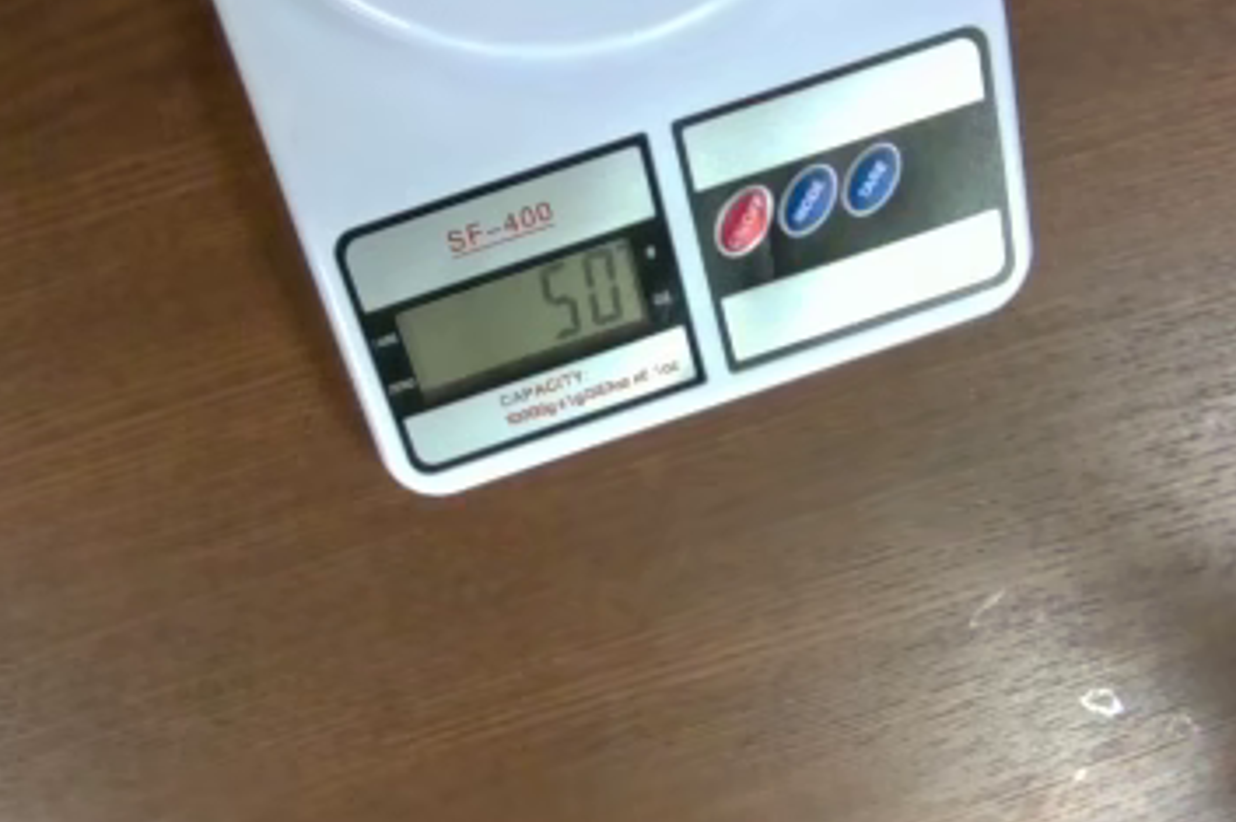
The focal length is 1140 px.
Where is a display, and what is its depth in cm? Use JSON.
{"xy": [558, 306], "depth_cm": 24.4}
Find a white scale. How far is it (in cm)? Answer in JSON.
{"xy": [642, 141], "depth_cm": 23.4}
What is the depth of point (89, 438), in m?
0.261
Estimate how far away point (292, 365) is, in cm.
26.1
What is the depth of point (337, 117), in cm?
22.4
